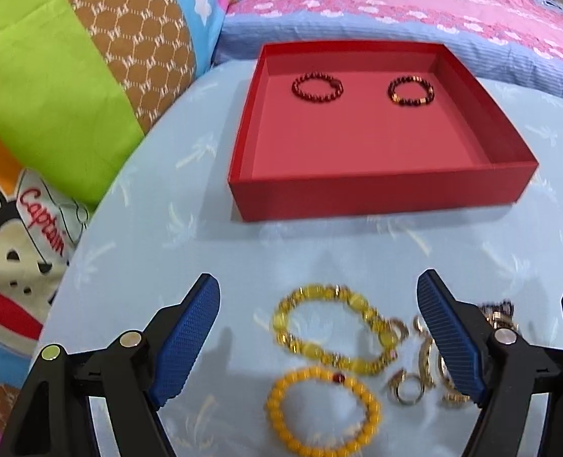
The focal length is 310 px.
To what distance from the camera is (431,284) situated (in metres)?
0.098

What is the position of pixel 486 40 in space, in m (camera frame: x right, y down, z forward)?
(0.326, -0.296, 0.350)

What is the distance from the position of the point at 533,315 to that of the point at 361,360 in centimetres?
13.2

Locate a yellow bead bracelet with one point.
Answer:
[323,413]

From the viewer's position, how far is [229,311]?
0.205 meters

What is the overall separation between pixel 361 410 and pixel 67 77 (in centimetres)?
36.2

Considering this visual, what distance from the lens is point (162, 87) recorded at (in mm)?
336

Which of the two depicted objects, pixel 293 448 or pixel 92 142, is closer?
pixel 293 448

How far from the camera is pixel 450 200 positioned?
0.213 metres

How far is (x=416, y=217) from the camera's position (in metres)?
0.226

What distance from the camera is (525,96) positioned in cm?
30.6

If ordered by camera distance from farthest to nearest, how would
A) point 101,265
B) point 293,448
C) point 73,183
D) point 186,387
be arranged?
point 73,183 > point 101,265 > point 186,387 > point 293,448

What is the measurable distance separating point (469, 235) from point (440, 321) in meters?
0.156

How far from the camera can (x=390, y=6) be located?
434 millimetres

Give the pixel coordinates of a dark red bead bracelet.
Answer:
[317, 88]

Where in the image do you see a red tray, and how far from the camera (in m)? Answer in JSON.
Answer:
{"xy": [381, 186], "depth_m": 0.202}

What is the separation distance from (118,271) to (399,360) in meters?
0.218

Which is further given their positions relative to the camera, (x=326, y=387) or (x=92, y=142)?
(x=92, y=142)

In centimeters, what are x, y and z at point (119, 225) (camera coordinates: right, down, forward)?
(-14.8, 0.1, 25.7)

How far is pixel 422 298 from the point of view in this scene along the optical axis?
0.345 ft

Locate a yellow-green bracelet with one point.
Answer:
[336, 330]
